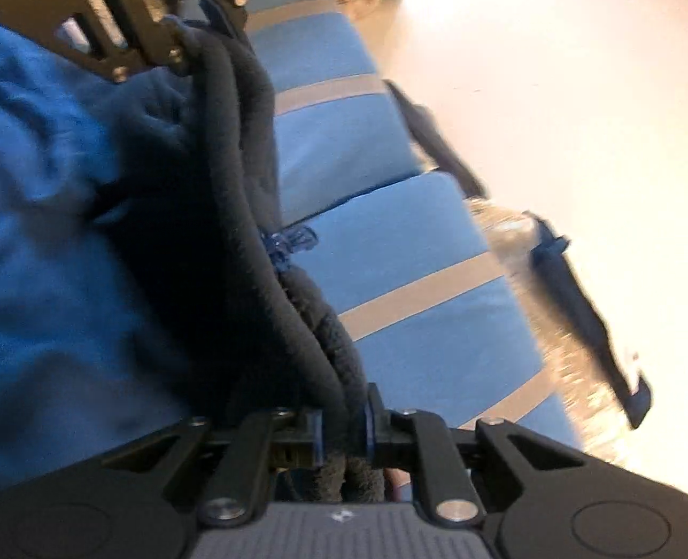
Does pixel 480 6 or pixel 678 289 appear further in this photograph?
pixel 480 6

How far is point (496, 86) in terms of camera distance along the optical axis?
2.930 ft

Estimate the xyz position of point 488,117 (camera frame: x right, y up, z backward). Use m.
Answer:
(0.363, 0.410, -0.893)

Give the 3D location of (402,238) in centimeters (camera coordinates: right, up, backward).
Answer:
(8.7, 6.2, -58.2)

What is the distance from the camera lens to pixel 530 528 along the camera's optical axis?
1.78 inches

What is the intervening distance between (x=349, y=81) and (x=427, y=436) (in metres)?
0.667

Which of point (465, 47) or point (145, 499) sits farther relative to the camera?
point (465, 47)

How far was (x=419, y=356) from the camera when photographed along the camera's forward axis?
533mm

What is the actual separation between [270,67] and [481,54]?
637mm

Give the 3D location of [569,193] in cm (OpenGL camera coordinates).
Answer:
(53.4, 21.0, -81.7)

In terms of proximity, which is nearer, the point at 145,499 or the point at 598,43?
the point at 145,499

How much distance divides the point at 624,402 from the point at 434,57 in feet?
3.151

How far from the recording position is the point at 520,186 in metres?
0.853

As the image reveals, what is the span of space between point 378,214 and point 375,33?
74.5 cm

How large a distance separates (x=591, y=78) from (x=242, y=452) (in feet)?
3.817

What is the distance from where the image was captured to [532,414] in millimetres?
523

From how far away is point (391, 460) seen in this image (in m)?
0.087

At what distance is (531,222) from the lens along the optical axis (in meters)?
0.687

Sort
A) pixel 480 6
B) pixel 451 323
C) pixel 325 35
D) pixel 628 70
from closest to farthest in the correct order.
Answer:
pixel 451 323
pixel 325 35
pixel 628 70
pixel 480 6

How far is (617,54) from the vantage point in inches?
30.79

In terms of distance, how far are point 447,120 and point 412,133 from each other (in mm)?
262

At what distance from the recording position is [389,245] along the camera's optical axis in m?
0.578

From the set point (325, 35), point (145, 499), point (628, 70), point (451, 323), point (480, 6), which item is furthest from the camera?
point (480, 6)
